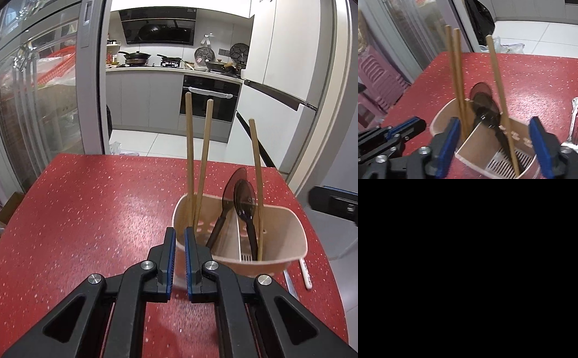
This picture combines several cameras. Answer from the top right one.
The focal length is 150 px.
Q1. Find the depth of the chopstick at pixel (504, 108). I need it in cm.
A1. 18.8 cm

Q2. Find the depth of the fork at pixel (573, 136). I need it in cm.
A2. 23.4 cm

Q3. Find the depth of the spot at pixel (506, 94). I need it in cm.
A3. 39.0 cm

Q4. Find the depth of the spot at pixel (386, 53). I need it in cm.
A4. 137.1 cm

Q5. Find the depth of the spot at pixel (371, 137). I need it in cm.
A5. 17.5 cm

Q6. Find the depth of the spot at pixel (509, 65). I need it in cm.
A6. 46.6 cm

